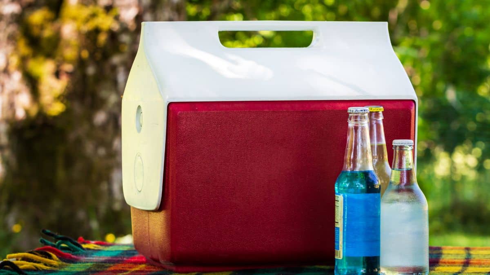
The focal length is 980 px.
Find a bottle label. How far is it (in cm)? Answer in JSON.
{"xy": [338, 225], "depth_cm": 131.8}
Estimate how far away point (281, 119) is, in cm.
139.6
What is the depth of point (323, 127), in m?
1.411
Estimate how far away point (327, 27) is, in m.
1.493
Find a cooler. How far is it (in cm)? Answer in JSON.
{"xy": [249, 138], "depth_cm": 138.8}
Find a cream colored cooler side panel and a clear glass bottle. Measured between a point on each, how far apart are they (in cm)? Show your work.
Cream colored cooler side panel: at (142, 135), depth ≈ 144.3 cm
Clear glass bottle: at (404, 218), depth ≈ 130.2 cm
Gap in the image plane ≈ 37.9 cm
Depth gap = 144.3 − 130.2 = 14.1 cm
Total distance = √(gap in the image plane² + depth gap²) = √(37.9² + 14.1²) = 40.4 cm
